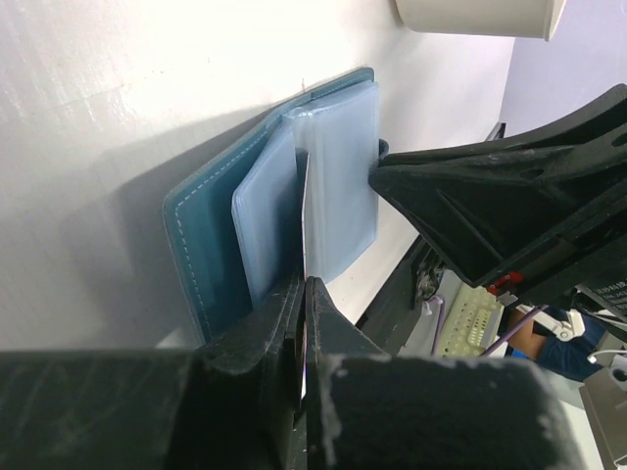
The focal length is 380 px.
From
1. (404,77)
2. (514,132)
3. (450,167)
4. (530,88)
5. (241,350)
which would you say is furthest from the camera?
(514,132)

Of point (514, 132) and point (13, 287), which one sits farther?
point (514, 132)

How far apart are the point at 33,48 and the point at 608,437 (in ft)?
3.118

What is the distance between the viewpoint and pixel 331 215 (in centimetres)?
19.0

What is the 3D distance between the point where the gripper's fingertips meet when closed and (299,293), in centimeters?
3.1

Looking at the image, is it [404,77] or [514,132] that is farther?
[514,132]

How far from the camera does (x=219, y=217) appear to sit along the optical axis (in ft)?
0.390

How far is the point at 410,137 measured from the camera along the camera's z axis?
29.4 cm

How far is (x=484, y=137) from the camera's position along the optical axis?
55.8 centimetres

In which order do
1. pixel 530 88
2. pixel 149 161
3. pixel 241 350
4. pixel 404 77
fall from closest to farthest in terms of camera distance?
pixel 241 350
pixel 149 161
pixel 404 77
pixel 530 88

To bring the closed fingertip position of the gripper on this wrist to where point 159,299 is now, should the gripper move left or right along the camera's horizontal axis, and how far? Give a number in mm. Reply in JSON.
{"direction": "left", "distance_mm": 49}

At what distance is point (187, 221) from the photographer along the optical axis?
0.107 meters

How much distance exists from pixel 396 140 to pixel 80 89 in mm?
214

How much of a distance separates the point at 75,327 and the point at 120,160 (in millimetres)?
48

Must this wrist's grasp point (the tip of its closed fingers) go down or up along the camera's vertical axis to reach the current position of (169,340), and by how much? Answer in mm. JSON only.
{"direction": "down", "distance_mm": 21}

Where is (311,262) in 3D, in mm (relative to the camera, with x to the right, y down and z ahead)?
(-3, 12, 187)

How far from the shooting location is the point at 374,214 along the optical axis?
23.0 cm

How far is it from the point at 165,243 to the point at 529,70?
0.657 meters

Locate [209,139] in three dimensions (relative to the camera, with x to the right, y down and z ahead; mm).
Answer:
(-36, -33, 128)

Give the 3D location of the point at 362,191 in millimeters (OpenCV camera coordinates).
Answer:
(25, -26, 208)

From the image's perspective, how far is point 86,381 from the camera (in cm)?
3.3

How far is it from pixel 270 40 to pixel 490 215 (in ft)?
0.424

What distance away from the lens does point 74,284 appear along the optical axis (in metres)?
0.103

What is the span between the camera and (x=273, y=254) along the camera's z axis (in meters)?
0.133

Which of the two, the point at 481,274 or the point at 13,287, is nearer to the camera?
the point at 13,287

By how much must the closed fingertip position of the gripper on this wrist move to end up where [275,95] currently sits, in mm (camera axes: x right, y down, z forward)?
(-12, -72, 1)

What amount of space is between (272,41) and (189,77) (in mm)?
41
